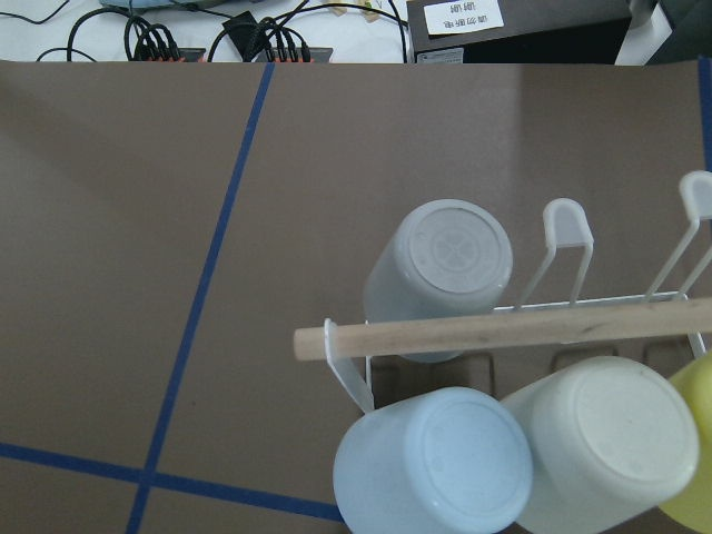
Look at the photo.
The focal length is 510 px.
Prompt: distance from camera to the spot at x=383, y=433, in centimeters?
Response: 22.9cm.

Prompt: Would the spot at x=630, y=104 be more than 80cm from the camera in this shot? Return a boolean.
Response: False

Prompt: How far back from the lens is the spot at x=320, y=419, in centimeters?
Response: 37.6cm.

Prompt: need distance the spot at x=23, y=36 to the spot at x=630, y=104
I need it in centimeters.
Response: 83.9cm.

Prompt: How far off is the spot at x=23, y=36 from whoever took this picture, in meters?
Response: 0.775m.

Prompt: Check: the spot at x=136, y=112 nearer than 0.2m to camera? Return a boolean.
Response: False

